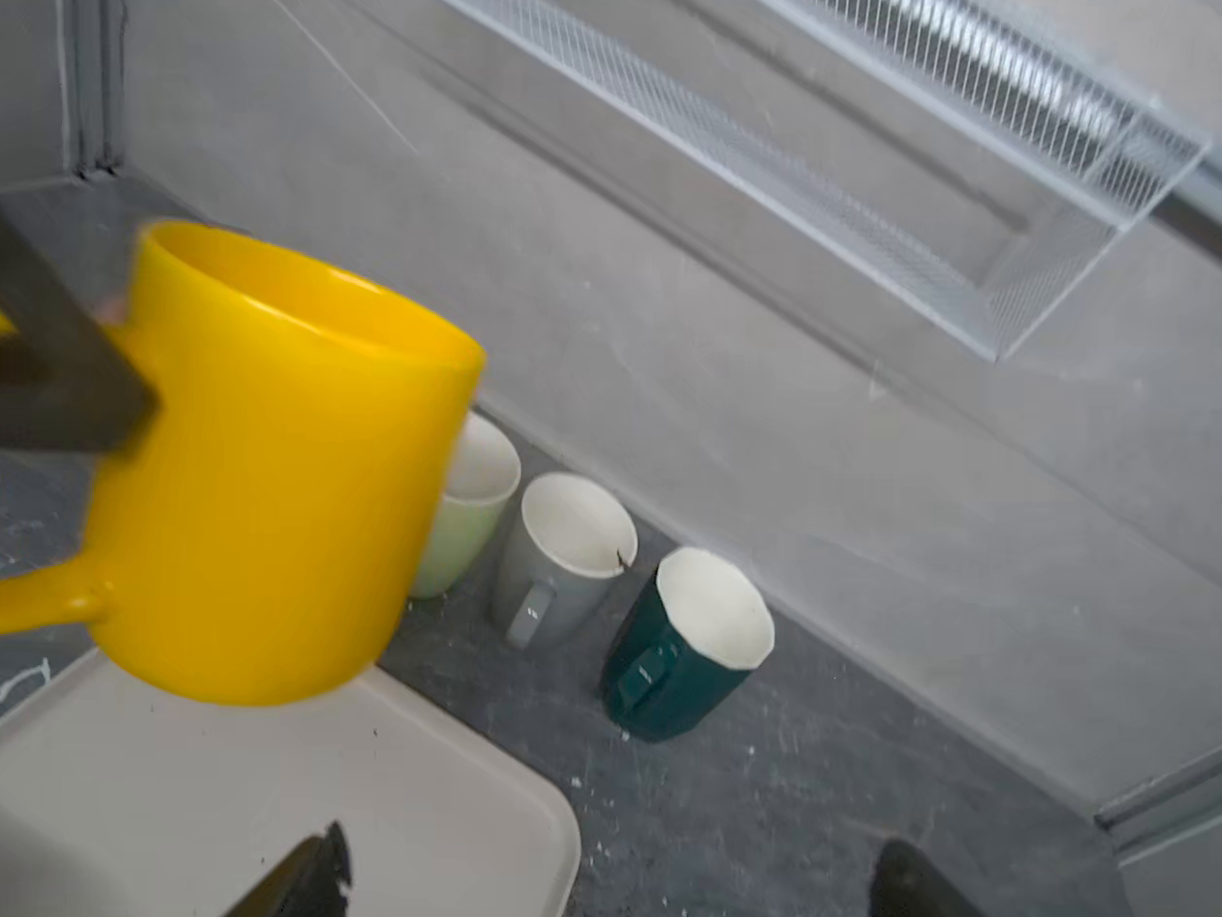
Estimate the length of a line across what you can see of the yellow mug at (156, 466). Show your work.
Physical size ≈ 10.3 cm
Edge pixels: (99, 644), (232, 233)
Size in pixels = sqrt((232 - 99)^2 + (644 - 233)^2) = 432 px
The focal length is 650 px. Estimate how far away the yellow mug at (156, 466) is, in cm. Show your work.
Distance from the camera = focal length * physical size / size in pixels = 650 * 10.3 / 432 = 15.5 cm
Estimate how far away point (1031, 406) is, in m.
0.510
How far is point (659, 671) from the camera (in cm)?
39.1
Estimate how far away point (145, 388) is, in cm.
13.4
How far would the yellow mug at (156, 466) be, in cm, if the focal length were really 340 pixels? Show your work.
Distance from the camera = focal length * physical size / size in pixels = 340 * 10.3 / 432 = 8.1 cm
